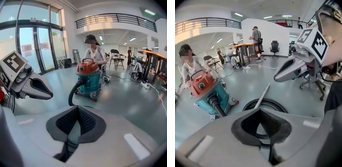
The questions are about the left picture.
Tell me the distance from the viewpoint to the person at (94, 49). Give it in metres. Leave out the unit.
0.89
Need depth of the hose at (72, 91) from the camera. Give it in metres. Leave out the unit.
0.41
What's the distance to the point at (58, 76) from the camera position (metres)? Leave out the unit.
1.49
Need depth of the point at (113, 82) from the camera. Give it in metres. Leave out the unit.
0.95
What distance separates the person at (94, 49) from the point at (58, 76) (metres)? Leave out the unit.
1.30
